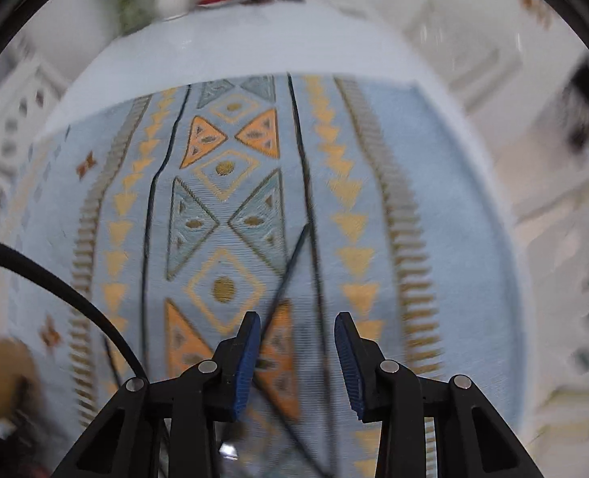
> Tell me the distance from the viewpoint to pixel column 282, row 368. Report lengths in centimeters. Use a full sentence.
The camera is separated from pixel column 282, row 368 by 14 cm.
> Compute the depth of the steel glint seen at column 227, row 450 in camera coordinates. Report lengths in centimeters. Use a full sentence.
In this image, the depth of the steel glint seen at column 227, row 450 is roughly 11 cm.
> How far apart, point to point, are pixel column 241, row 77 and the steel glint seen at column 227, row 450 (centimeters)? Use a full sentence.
Measured point to point, pixel column 241, row 77 and the steel glint seen at column 227, row 450 are 37 cm apart.
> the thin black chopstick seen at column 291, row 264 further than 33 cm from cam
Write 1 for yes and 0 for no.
0
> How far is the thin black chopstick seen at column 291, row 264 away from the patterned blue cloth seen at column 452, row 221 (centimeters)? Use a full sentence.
As the crow flies, the thin black chopstick seen at column 291, row 264 to the patterned blue cloth seen at column 452, row 221 is 14 cm.
